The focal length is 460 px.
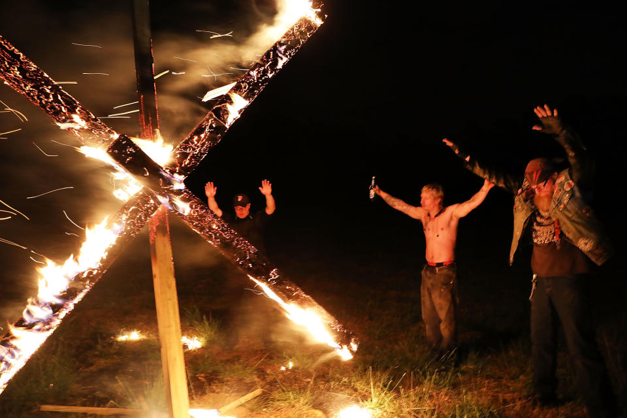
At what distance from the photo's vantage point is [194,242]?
407 inches

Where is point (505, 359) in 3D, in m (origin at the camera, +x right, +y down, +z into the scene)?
(2.11, 1.65, 5.08)

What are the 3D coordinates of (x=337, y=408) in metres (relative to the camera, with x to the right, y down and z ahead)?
(0.21, 1.77, 4.09)

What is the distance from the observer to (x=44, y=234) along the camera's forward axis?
17.8 feet

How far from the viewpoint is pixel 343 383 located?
15.0ft

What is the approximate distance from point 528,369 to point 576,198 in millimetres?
2168

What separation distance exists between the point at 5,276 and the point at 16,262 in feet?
3.91

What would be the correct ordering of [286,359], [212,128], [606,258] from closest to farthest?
[212,128] → [606,258] → [286,359]

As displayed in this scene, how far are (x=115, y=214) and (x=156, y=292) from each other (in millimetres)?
580

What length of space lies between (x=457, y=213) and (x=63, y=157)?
12.5ft

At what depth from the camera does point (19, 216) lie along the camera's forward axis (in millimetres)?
5695

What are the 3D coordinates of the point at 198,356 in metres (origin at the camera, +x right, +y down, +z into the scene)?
(-1.35, 1.73, 5.42)

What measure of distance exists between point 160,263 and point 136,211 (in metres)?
0.42

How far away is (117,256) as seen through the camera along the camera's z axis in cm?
238

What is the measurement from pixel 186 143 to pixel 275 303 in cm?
102

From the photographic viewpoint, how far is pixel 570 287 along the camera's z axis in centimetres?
354

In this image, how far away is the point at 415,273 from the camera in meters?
10.7

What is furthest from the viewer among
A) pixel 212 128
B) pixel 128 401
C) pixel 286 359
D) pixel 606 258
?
pixel 286 359

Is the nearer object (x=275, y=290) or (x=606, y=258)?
(x=275, y=290)

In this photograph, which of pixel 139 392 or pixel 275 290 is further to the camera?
pixel 139 392

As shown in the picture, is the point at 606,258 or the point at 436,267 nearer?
the point at 606,258

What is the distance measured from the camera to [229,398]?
436cm

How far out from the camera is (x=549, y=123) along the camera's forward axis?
3.33 m
